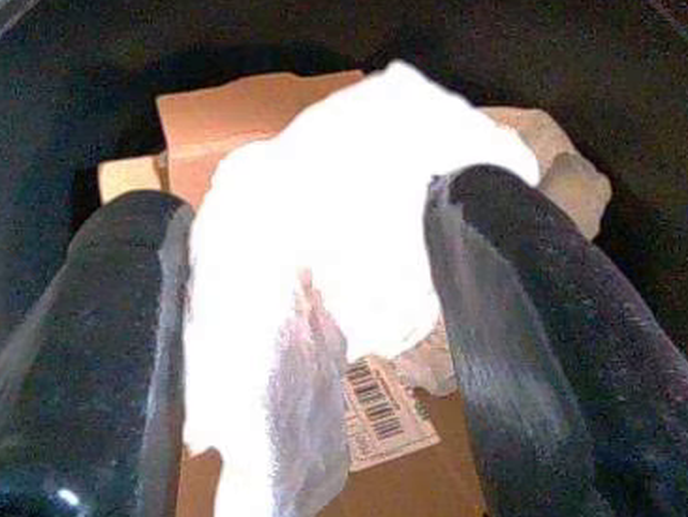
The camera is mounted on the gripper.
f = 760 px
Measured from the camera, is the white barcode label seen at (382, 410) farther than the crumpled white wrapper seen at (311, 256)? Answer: yes
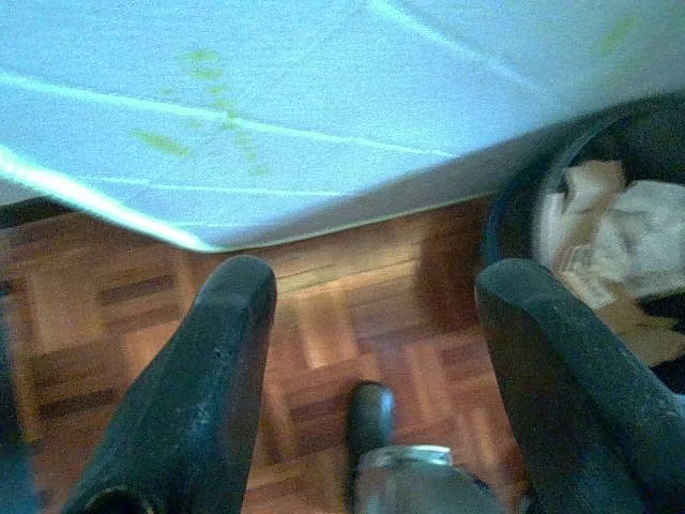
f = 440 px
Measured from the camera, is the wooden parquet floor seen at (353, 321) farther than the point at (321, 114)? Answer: yes
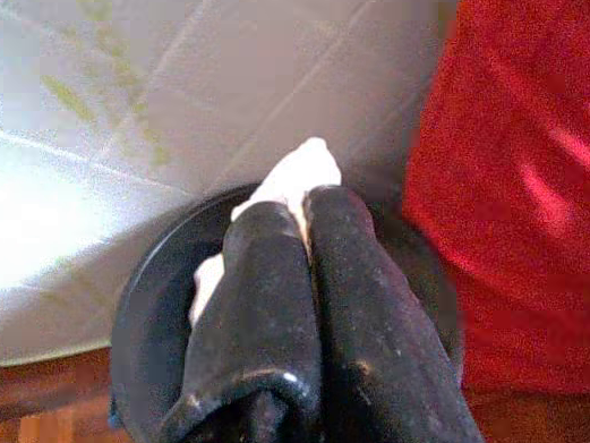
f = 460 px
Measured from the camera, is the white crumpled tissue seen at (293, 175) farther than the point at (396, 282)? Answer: yes
